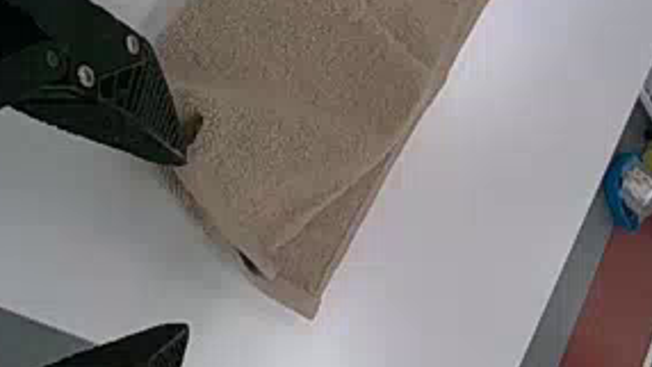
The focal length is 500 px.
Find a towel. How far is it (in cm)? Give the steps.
Pixel: (308, 55)
Edges: (178, 18), (403, 143)
Size in the image = √((403 − 178)² + (143 − 18)²) = 257 px
Physical size ≈ 16.3 cm
Distance from the camera = focal length × physical size ÷ size in the image = 500 × 16.3 ÷ 257 = 31.7 cm
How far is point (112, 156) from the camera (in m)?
0.253
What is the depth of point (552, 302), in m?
2.011
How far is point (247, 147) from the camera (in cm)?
28.5
